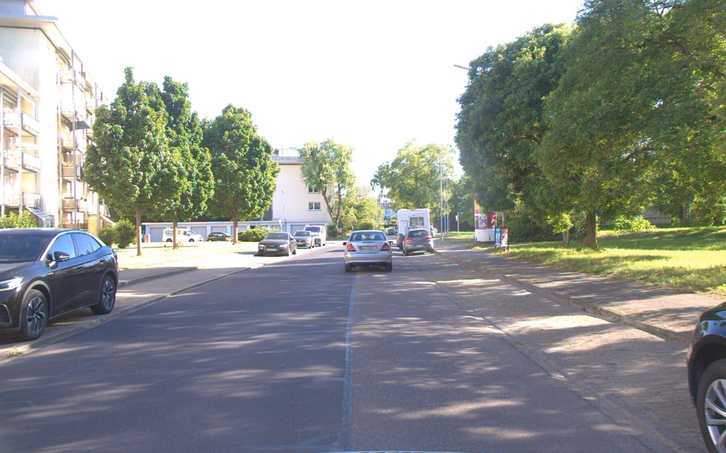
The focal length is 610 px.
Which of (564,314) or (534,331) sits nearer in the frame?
(534,331)

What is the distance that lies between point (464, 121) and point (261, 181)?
3051 centimetres

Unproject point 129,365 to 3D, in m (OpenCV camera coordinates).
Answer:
(-2.77, 1.57, 7.32)

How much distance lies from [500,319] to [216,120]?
4637cm

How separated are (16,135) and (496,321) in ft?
156

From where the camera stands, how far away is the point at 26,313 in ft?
29.6

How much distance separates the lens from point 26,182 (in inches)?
1953

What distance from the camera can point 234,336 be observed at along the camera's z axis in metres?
9.13

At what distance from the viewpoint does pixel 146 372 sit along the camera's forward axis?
22.8ft

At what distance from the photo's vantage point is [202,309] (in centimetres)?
1272

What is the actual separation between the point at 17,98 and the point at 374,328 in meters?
48.6

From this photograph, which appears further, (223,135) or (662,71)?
(223,135)

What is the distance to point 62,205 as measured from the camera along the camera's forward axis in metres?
54.9

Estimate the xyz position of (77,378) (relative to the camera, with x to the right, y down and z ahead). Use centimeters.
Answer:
(-313, 159, 677)

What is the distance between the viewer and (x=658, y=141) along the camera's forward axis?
13.9m

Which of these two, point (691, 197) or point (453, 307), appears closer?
point (453, 307)

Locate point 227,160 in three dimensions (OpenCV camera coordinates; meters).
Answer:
(-10.96, -5.12, 49.84)

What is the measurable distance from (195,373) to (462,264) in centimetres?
1941

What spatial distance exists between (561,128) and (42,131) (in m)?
46.9

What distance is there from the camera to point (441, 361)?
727cm

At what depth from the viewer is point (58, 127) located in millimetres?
55070

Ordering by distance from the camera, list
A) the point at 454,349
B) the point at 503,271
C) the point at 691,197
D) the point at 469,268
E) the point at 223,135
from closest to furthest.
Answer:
the point at 454,349 < the point at 691,197 < the point at 503,271 < the point at 469,268 < the point at 223,135

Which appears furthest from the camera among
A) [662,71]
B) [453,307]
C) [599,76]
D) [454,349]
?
[599,76]
